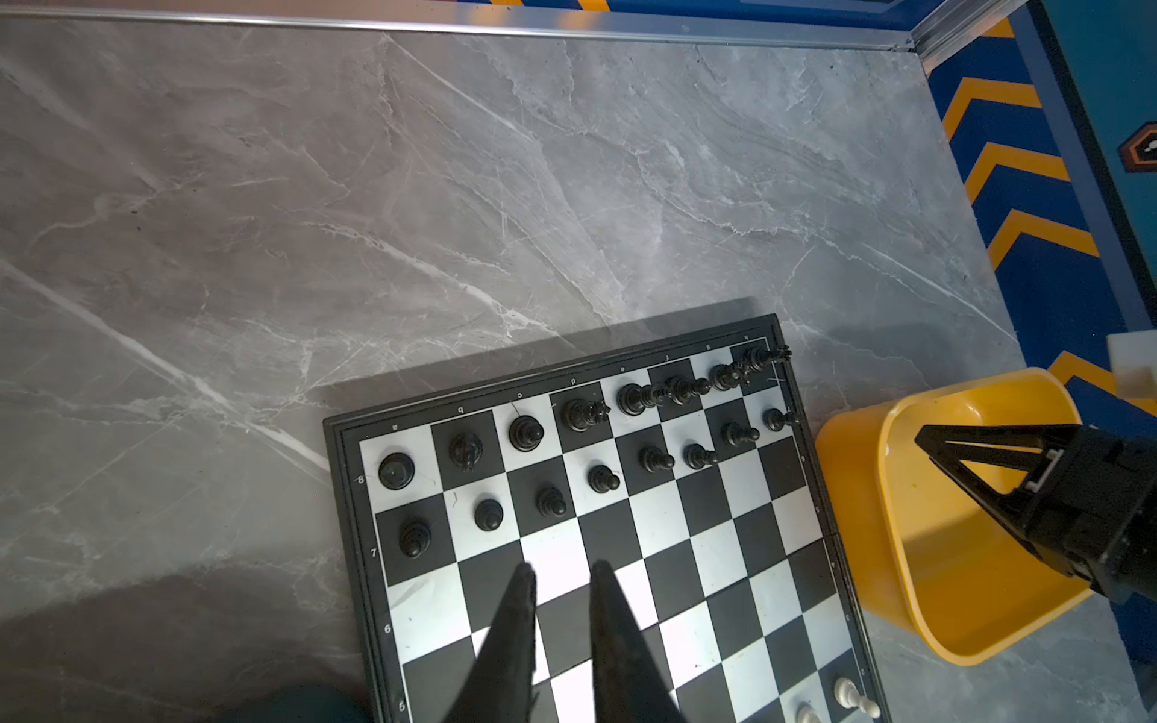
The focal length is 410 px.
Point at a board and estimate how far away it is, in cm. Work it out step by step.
Location: (717, 540)
Opposite edges: (360, 626), (833, 516)
Apparent span = √((833 - 360)² + (626 - 516)²) = 486 px
Physical span ≈ 31.7 cm
Depth = focal length · physical span / apparent span = 410 · 31.7 / 486 = 26.7 cm
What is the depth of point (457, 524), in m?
0.22
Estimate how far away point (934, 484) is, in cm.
36.3
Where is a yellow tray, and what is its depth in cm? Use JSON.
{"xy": [946, 576], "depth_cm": 34.4}
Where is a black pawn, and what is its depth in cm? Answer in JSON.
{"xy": [488, 513], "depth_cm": 21.3}
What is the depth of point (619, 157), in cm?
32.2
